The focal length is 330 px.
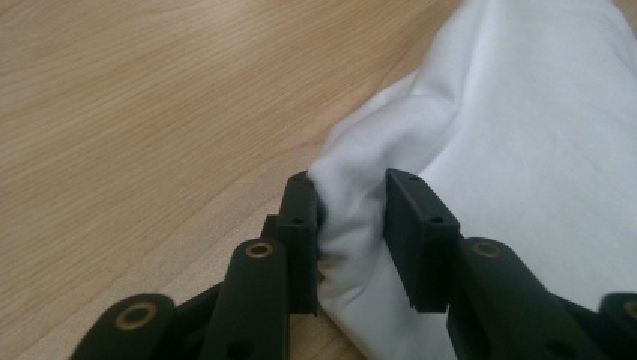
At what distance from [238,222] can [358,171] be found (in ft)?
0.15

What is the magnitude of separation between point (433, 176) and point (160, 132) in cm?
10.1

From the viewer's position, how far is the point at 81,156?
0.384 ft

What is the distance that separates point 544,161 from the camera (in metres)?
0.12

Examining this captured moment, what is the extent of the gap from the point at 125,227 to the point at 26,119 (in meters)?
0.06

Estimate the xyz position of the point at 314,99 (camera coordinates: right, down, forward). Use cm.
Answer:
(-0.2, -3.4, 13.7)

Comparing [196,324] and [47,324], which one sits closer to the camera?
[196,324]

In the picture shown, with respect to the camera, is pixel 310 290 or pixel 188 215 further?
pixel 188 215

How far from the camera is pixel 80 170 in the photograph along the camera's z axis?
0.12 m

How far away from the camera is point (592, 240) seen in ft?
0.33

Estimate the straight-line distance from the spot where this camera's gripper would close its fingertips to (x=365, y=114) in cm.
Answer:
3.9

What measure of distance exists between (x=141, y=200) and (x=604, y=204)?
0.507 feet

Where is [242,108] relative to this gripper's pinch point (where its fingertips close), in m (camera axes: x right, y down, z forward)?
(-0.040, -0.036, 0.018)

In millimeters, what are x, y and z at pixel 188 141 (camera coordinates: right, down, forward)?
(-49, -15, 123)

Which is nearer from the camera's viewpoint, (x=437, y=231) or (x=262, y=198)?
(x=437, y=231)

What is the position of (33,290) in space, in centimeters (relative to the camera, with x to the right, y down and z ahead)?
(-8.5, 3.3, 9.7)

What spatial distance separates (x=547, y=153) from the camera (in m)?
0.12

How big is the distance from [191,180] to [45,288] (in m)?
0.05

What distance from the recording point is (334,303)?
8.5cm

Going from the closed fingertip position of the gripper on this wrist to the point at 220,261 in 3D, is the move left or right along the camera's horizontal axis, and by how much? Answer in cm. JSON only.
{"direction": "left", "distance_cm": 4.1}

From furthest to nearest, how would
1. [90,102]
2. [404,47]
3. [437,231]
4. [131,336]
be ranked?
[404,47] > [90,102] > [437,231] > [131,336]

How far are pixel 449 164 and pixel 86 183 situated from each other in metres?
0.13

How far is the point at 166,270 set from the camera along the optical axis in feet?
0.34

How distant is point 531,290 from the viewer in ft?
0.19

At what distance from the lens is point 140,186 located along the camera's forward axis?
0.11 m

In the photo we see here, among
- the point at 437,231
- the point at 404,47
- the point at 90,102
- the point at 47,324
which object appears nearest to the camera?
the point at 437,231

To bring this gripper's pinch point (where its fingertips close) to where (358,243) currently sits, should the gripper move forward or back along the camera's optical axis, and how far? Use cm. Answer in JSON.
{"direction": "back", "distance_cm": 2.4}
